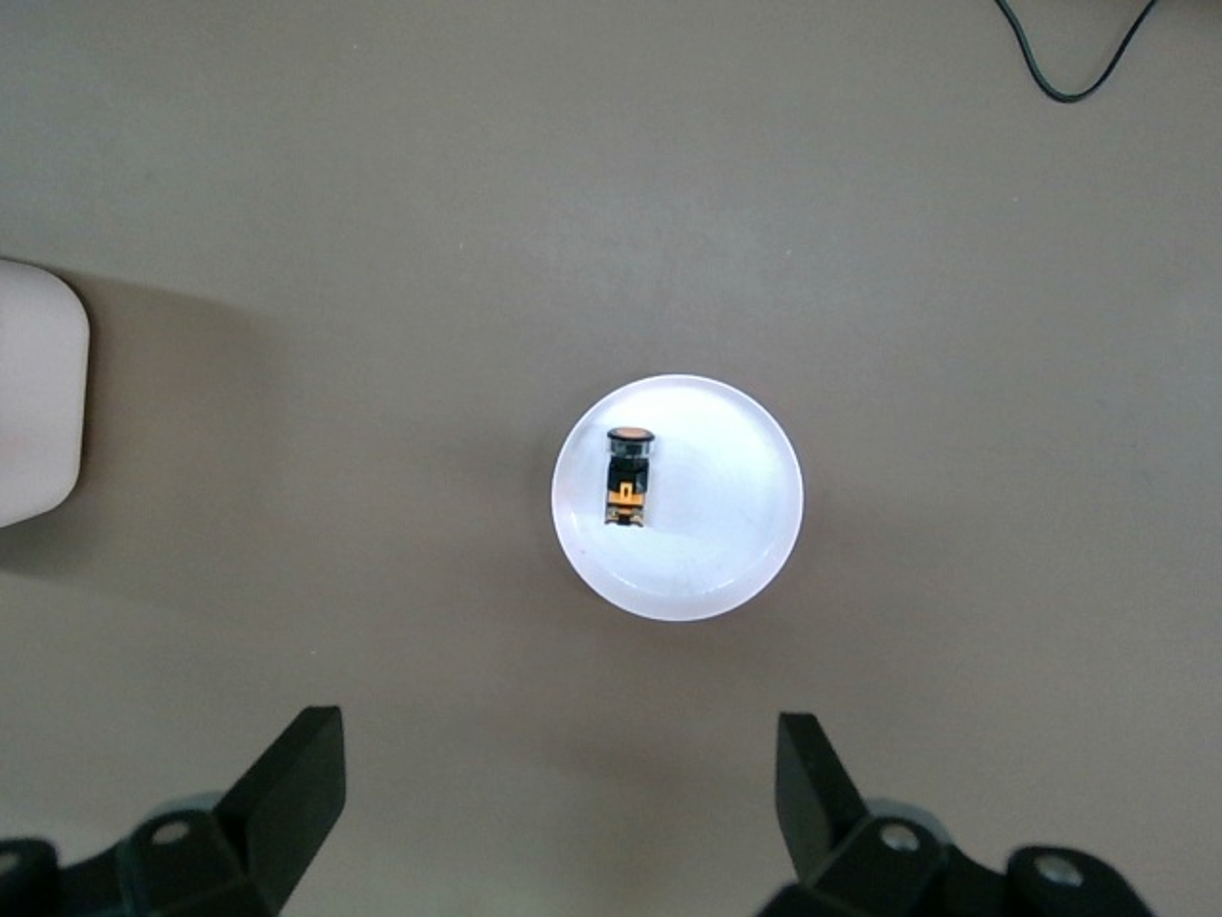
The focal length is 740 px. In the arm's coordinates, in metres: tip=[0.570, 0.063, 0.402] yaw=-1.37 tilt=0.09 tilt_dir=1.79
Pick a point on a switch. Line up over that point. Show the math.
Switch: pixel (629, 480)
Spot straight below the gripper: (641, 484)
Gap right in the image: about -0.010 m
Gap up in the image: about 0.003 m
Image right, in the arm's axes = (cos(yaw), sin(yaw)) = (cos(-1.37), sin(-1.37)) = (0.199, -0.980)
Image up, in the arm's axes = (-sin(yaw), cos(yaw)) = (0.980, 0.199)
Move = gap right * image right + gap up * image up = -0.010 * (0.199, -0.980) + 0.003 * (0.980, 0.199) = (0.001, 0.010) m
New position = tip + move = (0.570, 0.063) + (0.001, 0.010) = (0.571, 0.073) m
Distance to move = sqrt(0.001^2 + 0.010^2) = 0.010 m
Lined up to begin with (within 0.02 m)? 0.010 < 0.02, so yes
